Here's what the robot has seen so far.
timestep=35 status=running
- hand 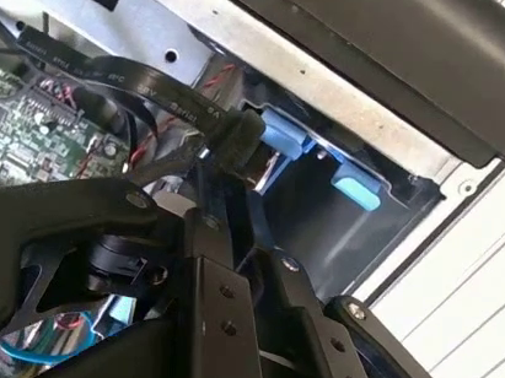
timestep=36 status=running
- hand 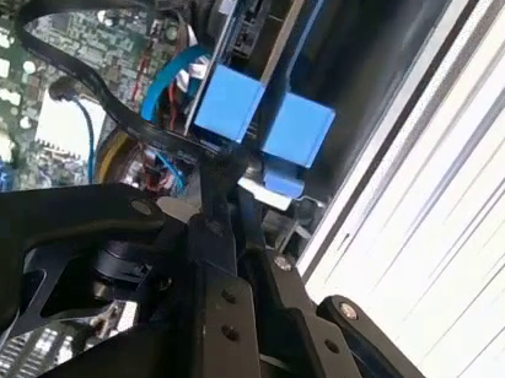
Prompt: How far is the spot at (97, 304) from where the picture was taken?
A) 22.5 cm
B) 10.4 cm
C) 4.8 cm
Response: B

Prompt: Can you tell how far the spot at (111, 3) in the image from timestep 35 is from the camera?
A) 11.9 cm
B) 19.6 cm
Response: B

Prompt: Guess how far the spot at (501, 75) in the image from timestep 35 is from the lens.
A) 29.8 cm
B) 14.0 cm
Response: B

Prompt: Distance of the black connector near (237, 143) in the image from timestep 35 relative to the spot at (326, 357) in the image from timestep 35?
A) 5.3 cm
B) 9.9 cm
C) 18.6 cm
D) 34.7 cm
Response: A

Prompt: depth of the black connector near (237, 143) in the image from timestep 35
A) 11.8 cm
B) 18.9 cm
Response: A

